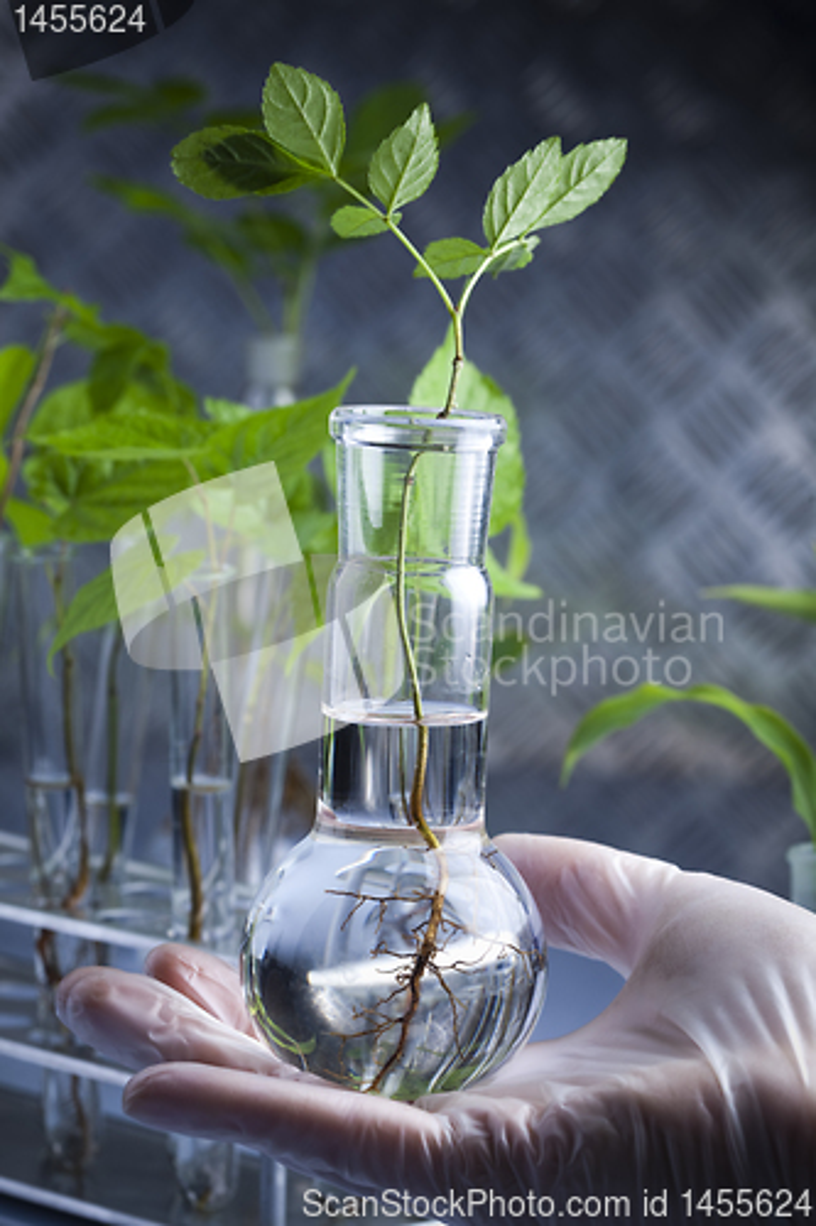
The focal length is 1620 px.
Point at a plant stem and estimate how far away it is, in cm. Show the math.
Position in the image: (412, 668)
Edge pixels: (417, 452), (427, 844)
Size in pixels = √((427 - 417)² + (844 - 452)²) = 392 px
True size ≈ 9.5 cm
Depth = focal length · true size / size in pixels = 1620 · 9.5 / 392 = 39.3 cm
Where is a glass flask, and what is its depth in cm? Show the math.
Position in the image: (400, 790)
Edge pixels: (390, 1094), (420, 413)
Size in pixels = √((420 - 390)² + (1094 - 413)²) = 682 px
True size ≈ 16.7 cm
Depth = focal length · true size / size in pixels = 1620 · 16.7 / 682 = 39.7 cm
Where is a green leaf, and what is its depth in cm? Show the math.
Position in the image: (506, 457)
Edge pixels: (449, 329), (537, 592)
Size in pixels = √((537 - 449)² + (592 - 329)²) = 277 px
True size ≈ 8.7 cm
Depth = focal length · true size / size in pixels = 1620 · 8.7 / 277 = 50.9 cm
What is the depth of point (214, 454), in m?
0.531
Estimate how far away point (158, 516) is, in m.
0.553
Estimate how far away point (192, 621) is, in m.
0.551
